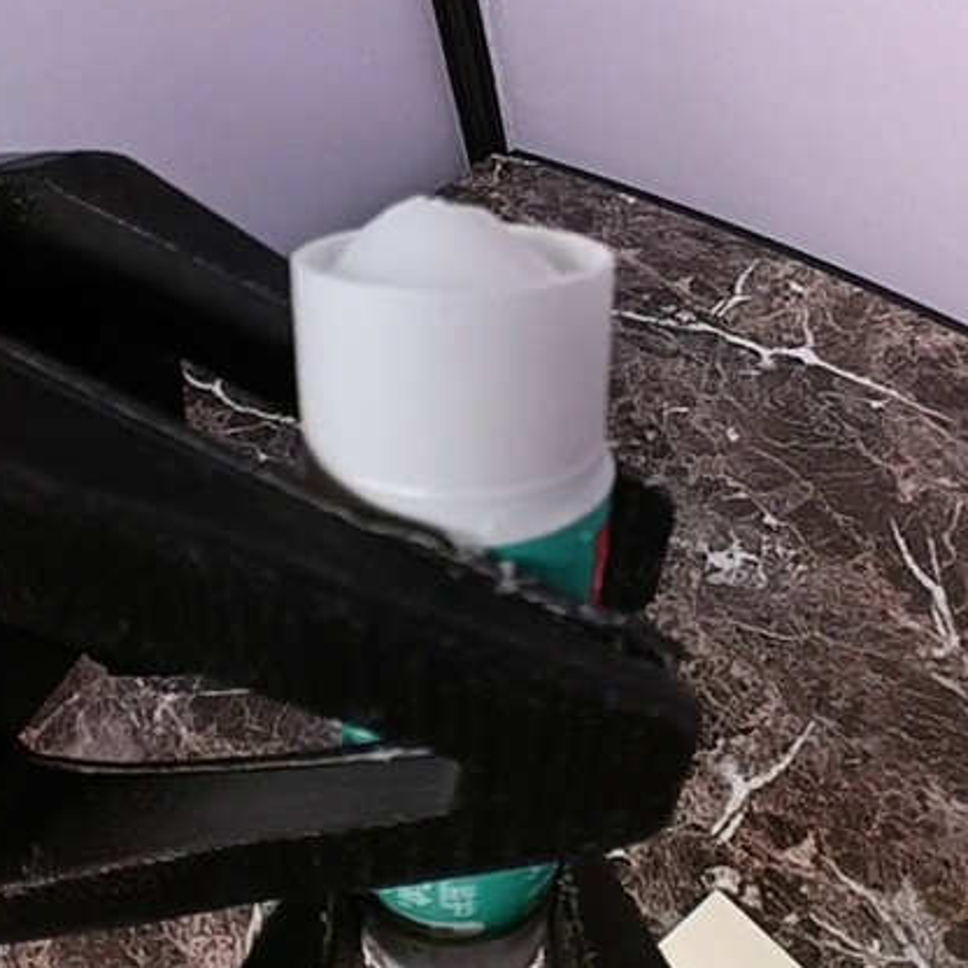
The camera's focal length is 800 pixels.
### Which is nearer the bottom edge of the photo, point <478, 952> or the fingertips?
point <478, 952>

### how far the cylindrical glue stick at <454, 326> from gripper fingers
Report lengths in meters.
0.07 meters

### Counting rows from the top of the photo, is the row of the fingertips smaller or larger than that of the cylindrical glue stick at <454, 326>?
larger

